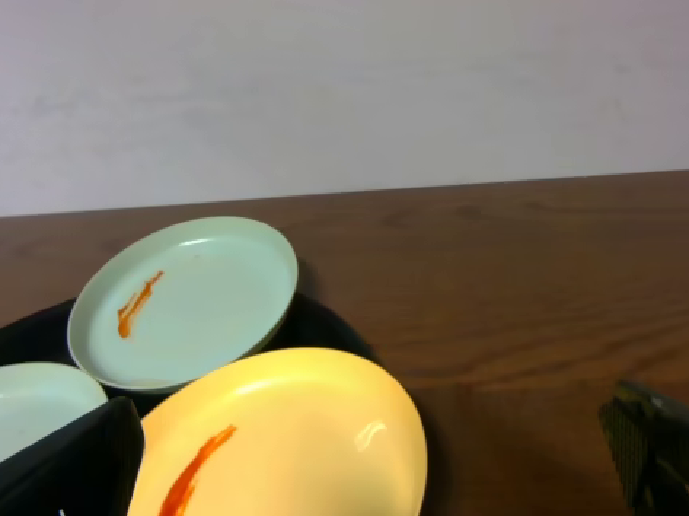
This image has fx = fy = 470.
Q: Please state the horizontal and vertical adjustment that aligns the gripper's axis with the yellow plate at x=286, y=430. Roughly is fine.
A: Left 0.04 metres; down 0.14 metres
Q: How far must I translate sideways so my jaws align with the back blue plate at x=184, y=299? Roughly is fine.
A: Left 0.15 metres
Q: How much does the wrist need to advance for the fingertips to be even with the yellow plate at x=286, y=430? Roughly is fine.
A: Roughly 0.14 metres
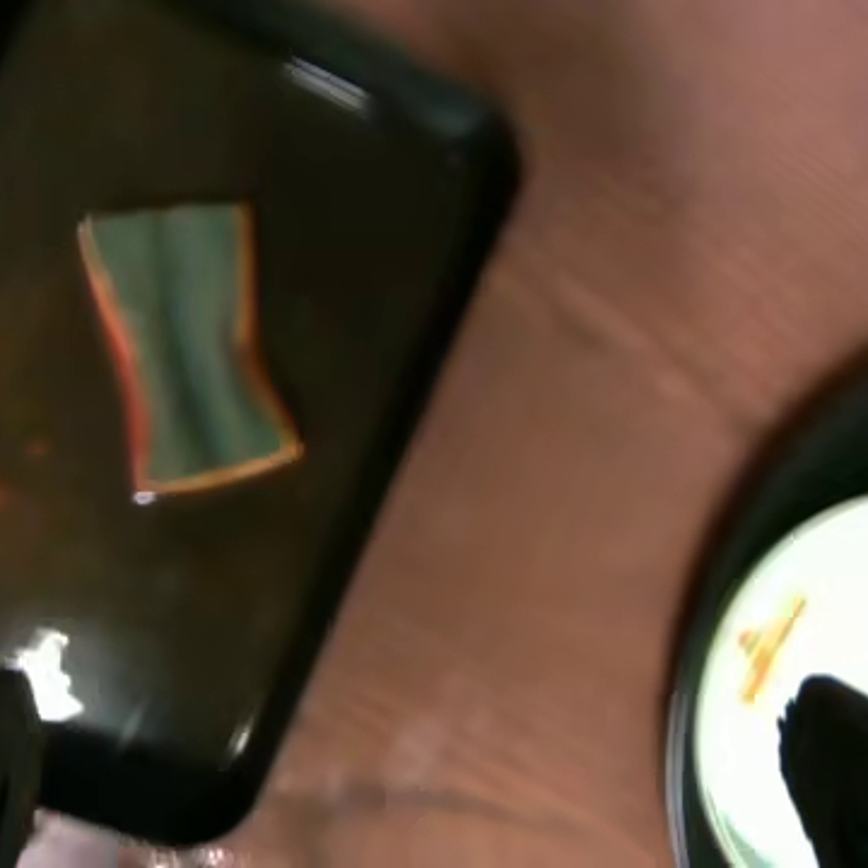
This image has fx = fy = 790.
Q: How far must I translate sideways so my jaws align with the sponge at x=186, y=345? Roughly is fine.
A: Left 0.07 metres
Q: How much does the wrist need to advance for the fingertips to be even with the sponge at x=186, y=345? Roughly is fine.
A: Roughly 0.17 metres
